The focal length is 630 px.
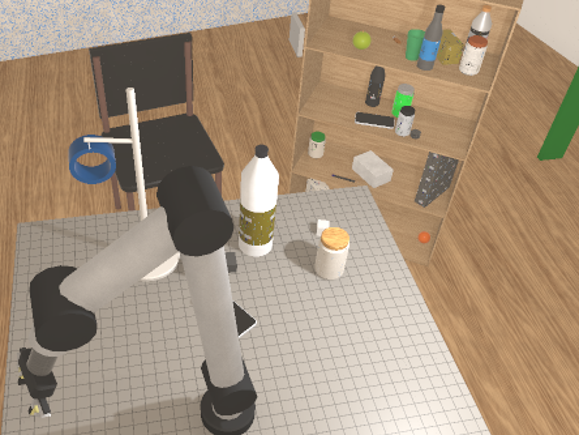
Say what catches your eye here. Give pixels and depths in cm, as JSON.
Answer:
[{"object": "bottle", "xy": [257, 204], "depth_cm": 147.7}, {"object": "jar", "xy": [331, 252], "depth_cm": 149.6}]

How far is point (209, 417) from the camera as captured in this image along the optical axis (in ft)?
4.057

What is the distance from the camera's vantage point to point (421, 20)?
8.184 feet

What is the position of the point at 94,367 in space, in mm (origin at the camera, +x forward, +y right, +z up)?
(1331, -420, -323)

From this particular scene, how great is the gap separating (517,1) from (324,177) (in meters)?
1.064

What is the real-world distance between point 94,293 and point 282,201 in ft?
3.104

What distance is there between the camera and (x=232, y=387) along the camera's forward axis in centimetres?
114.8

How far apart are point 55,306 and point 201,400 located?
1.656 feet

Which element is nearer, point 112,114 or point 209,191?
point 209,191

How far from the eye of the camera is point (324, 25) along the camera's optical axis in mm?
2552

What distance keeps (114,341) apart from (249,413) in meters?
0.357

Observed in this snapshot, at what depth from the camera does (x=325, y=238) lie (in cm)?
150.0

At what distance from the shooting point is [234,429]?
122.5cm

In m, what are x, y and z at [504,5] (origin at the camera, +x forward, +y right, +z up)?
(2.083, 0.684, 0.675)

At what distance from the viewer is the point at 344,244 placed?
1.492 metres

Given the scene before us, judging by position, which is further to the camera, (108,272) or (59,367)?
(59,367)

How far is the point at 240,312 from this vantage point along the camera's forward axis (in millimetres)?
1461

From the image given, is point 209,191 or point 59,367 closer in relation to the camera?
point 209,191
